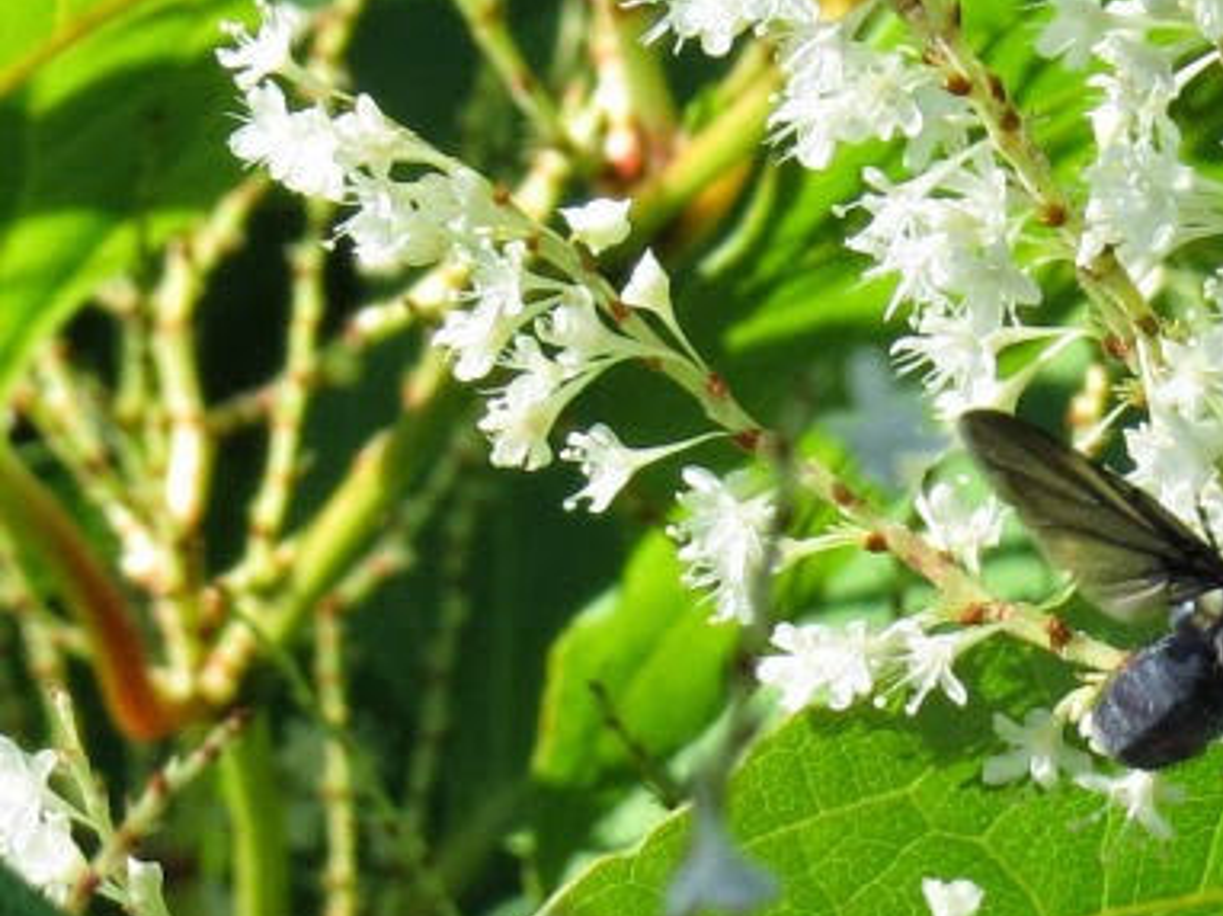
Looking at this photo, what's the depth of the green leaf seen at [625, 690]? Use a full sentence. Looking through the camera, the green leaf seen at [625, 690] is about 17.2 cm away.
